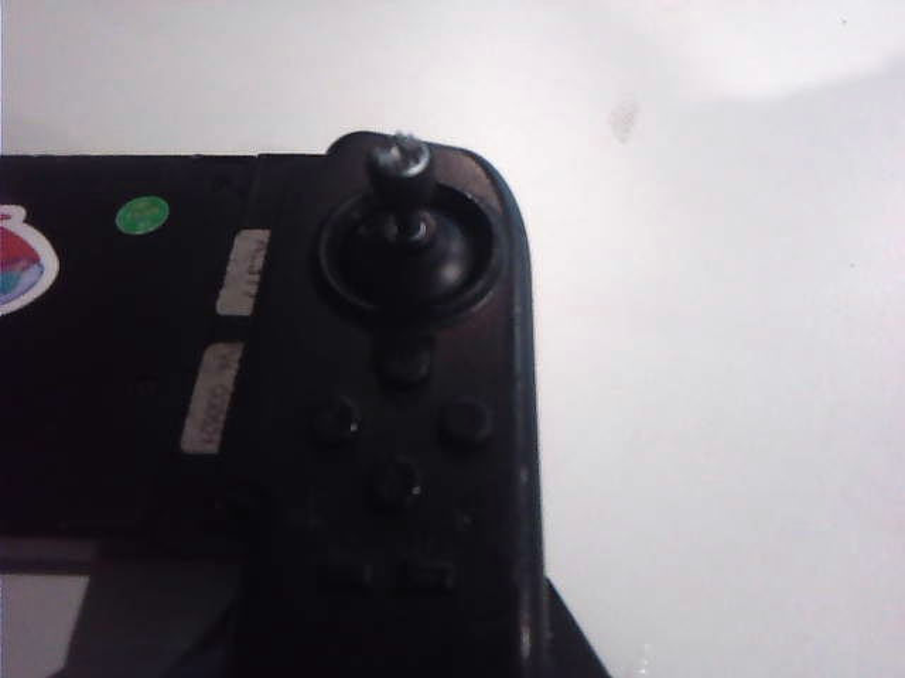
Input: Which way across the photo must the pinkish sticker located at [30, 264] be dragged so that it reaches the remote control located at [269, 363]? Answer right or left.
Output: right
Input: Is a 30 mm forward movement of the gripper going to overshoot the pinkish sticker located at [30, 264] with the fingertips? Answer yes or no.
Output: no
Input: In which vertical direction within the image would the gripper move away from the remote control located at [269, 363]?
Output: down
